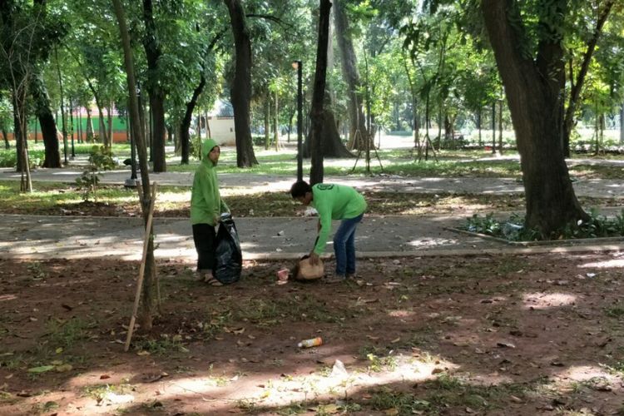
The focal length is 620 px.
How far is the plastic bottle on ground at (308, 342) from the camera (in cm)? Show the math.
Endpoints: (297, 346), (322, 340)
True span ≈ 20.0 cm
Span in the image = sqrt((322 - 297)^2 + (346 - 340)^2) = 26 px
Distance = focal length * true span / span in the image = 620 * 20.0 / 26 = 476.9 cm
